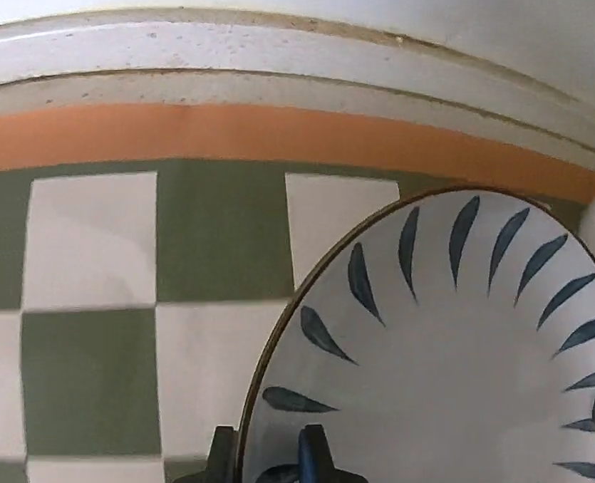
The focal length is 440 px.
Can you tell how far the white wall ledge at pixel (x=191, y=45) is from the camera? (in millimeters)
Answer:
That's 252 millimeters.
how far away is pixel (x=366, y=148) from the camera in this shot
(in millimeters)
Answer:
I'd say 285 millimeters.
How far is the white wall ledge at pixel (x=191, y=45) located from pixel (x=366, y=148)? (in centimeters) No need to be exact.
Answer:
Close to 13 centimeters.
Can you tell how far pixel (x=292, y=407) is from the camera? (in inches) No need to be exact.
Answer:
Depth: 4 inches.
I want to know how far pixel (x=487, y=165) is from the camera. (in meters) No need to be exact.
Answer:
Pixel (x=487, y=165) sits about 0.31 meters away.
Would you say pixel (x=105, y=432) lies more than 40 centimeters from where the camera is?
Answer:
no
